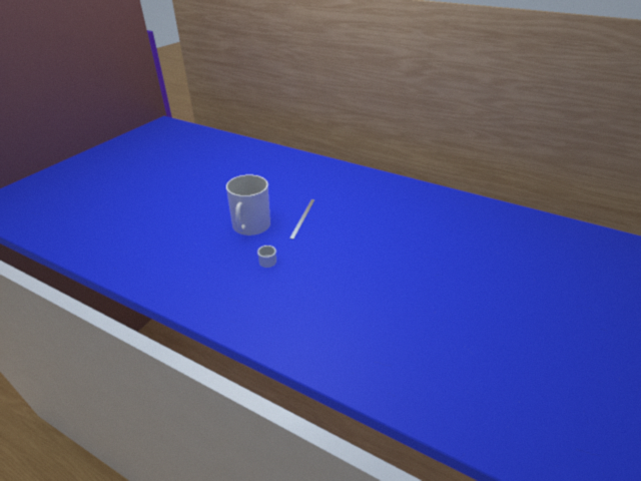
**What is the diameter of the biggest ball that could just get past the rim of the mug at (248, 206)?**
3.6 inches

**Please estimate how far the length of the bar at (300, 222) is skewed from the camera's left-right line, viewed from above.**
74 degrees

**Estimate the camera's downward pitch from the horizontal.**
39 degrees

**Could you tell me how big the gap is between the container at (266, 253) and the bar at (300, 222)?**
2.9 inches

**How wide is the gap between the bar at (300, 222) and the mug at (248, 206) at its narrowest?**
2.6 inches

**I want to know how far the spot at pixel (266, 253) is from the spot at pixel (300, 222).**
5.7 inches

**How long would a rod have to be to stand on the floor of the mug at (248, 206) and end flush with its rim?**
4.3 inches

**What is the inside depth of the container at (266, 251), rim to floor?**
1.0 inches

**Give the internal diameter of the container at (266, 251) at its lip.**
1.4 inches

